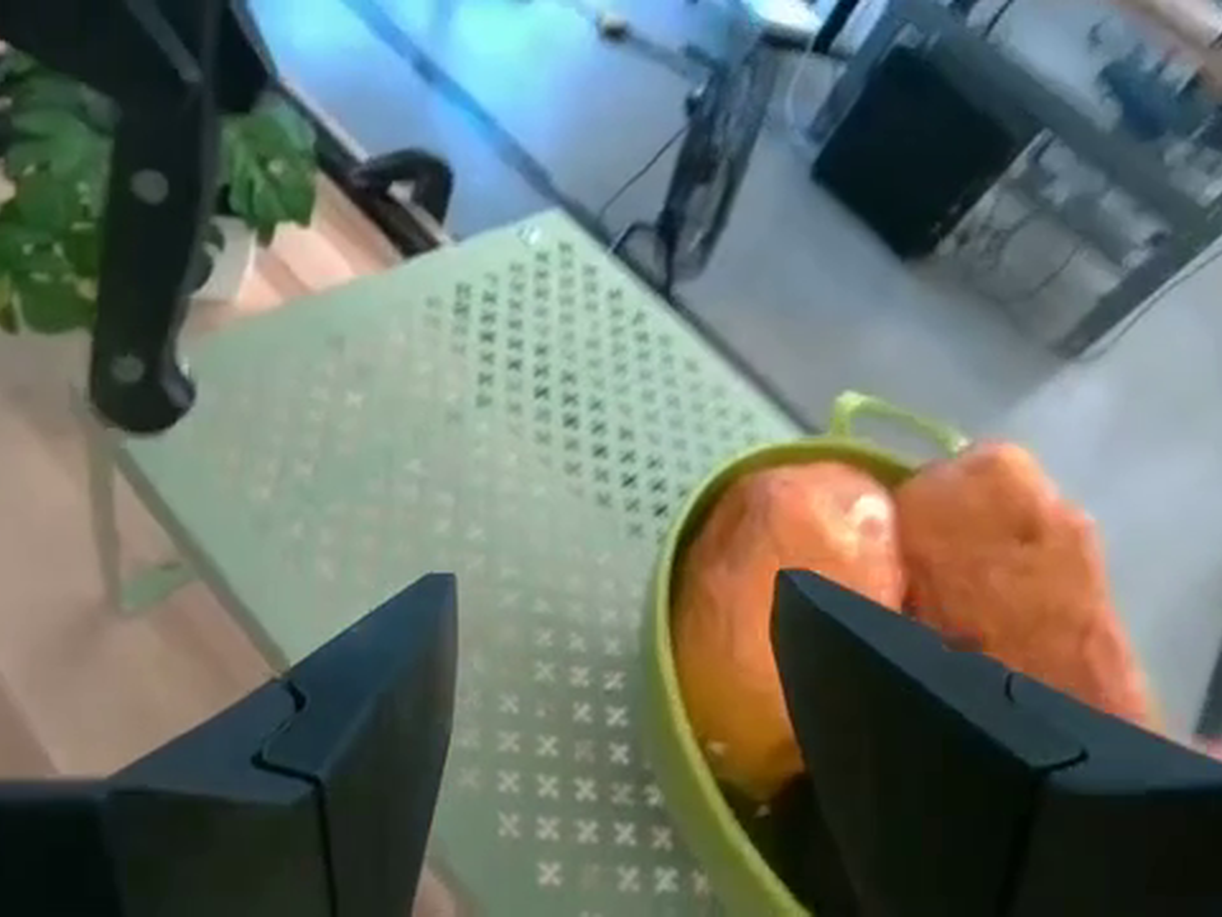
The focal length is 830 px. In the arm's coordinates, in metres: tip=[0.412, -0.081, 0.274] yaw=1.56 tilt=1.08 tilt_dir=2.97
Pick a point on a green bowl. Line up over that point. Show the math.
Green bowl: pixel (668, 722)
Where the gripper would land: (445, 859)
Gap right in the picture ~ 0.035 m
Gap up in the picture ~ 0.015 m
Picture right, in the arm's axes = (cos(yaw), sin(yaw)) = (cos(1.56), sin(1.56)) = (0.011, 1.000)
Picture up, in the arm's axes = (-sin(yaw), cos(yaw)) = (-1.000, 0.011)
Move = gap right * picture right + gap up * picture up = 0.035 * (0.011, 1.000) + 0.015 * (-1.000, 0.011) = (-0.015, 0.035) m
Target = tip + move = (0.412, -0.081) + (-0.015, 0.035) = (0.397, -0.046) m
Distance to move = sqrt((-0.015)**2 + 0.035**2) = 0.038 m
Already lined up (within 0.02 m)? 0.038 >= 0.02, so no
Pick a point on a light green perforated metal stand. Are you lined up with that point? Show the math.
Light green perforated metal stand: pixel (482, 485)
Where the gripper would land: (445, 859)
Gap right in the picture ~ 0.002 m
Gap up in the picture ~ 0.120 m
Picture right, in the arm's axes = (cos(yaw), sin(yaw)) = (cos(1.56), sin(1.56)) = (0.011, 1.000)
Picture up, in the arm's axes = (-sin(yaw), cos(yaw)) = (-1.000, 0.011)
Move = gap right * picture right + gap up * picture up = 0.002 * (0.011, 1.000) + 0.120 * (-1.000, 0.011) = (-0.120, 0.003) m
Target = tip + move = (0.412, -0.081) + (-0.120, 0.003) = (0.292, -0.078) m
Distance to move = sqrt((-0.120)**2 + 0.003**2) = 0.120 m
Lined up (within 0.02 m)? 0.120 >= 0.02, so no
